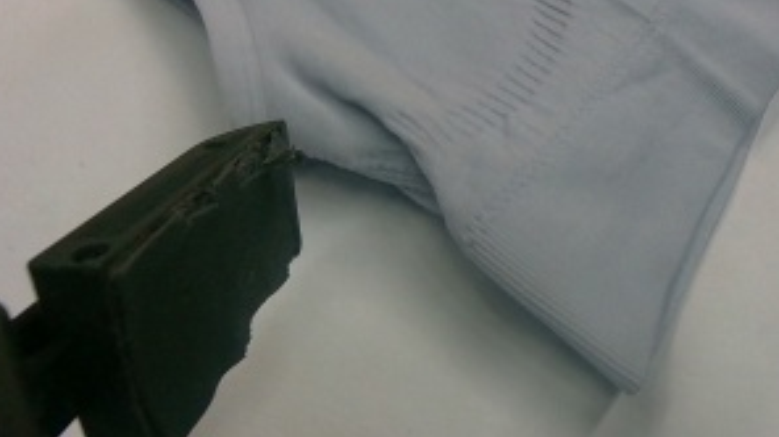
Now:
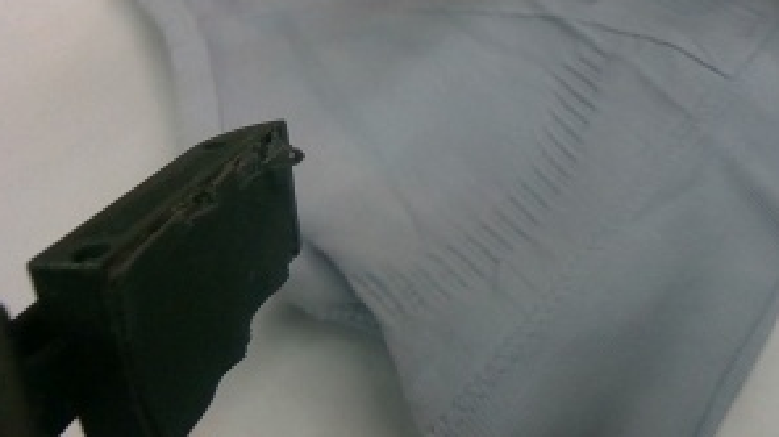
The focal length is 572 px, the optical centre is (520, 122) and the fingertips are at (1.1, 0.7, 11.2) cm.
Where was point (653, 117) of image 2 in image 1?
[619, 21]
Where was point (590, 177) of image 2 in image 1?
[574, 63]
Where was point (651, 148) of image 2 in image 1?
[620, 43]
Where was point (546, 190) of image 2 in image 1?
[537, 72]
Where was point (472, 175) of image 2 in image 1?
[474, 63]
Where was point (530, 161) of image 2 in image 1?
[521, 53]
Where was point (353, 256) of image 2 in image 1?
[385, 100]
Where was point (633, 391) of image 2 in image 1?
[630, 216]
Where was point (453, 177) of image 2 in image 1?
[458, 65]
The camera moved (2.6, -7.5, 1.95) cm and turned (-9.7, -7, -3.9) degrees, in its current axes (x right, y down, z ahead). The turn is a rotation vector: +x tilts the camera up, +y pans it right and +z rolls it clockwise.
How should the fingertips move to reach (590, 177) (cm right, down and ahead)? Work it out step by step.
Match in image 1: (574, 63)
Lens distortion: small
With the camera's turn undone = (574, 63) rotated by (9.7, 7, 3.9) degrees = (656, -33)
Parallax in y = -33 - 177 = -210 px
Pixels from centre = -33 - 122 = -155 px
Depth = (focal length · move down - pixels from centre · move ahead) / parallax = (572 · (-7.5) - (-155) · 1.95) / (-210) = (-4290 - (-302.25)) / (-210) = -3987.75 / (-210) = 19.0 cm
Right of the camera = (x - centre x) · depth / focal length = (590 - 520) · 19.0 / 572 = 2.3 cm
Down from the camera = (y - centre y) · depth / focal length = (177 - 122) · 19.0 / 572 = 1.8 cm
From the fingertips = (right, down, depth) - fingertips = (2.3, 1.8, 19.0) - (1.1, 0.7, 11.2) = (1.2, 1.1, 7.8) cm
Would closing now pinch that exact spot? no
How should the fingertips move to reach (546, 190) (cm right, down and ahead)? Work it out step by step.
Match in image 1: (537, 72)
Lens distortion: small
With the camera's turn undone = (537, 72) rotated by (9.7, 7, 3.9) degrees = (616, -25)
Parallax in y = -25 - 190 = -215 px
Pixels from centre = -25 - 122 = -147 px
Depth = (focal length · move down - pixels from centre · move ahead) / parallax = (572 · (-7.5) - (-147) · 1.95) / (-215) = (-4290 - (-286.65)) / (-215) = -4003.35 / (-215) = 18.6 cm
Right of the camera = (x - centre x) · depth / focal length = (546 - 520) · 18.6 / 572 = 0.8 cm
Down from the camera = (y - centre y) · depth / focal length = (190 - 122) · 18.6 / 572 = 2.2 cm
From the fingertips = (right, down, depth) - fingertips = (0.8, 2.2, 18.6) - (1.1, 0.7, 11.2) = (-0.3, 1.5, 7.4) cm
Would closing now pinch that exact spot? no
